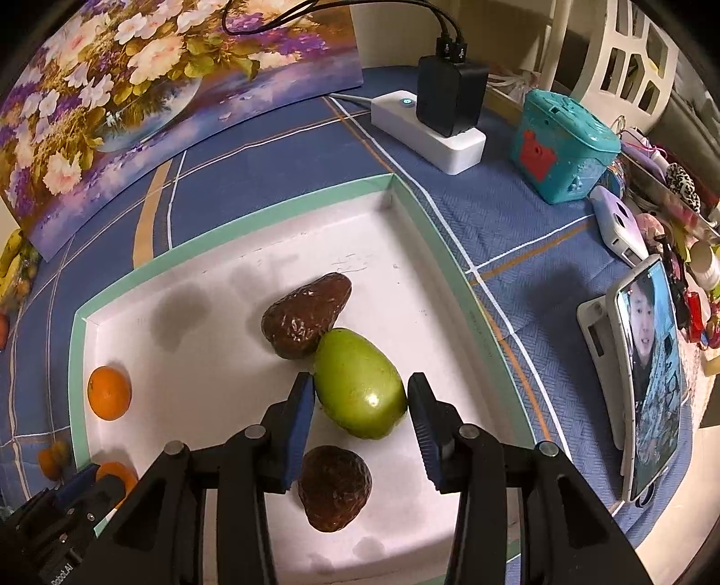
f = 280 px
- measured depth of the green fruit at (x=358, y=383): 103 millimeters
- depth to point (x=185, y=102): 210 millimeters
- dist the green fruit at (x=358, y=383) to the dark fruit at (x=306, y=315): 44 millimeters
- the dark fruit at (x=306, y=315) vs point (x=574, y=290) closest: The dark fruit at (x=306, y=315)
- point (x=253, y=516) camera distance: 45 millimeters
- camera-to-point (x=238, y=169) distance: 220 millimeters
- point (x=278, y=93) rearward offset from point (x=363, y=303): 94 millimeters
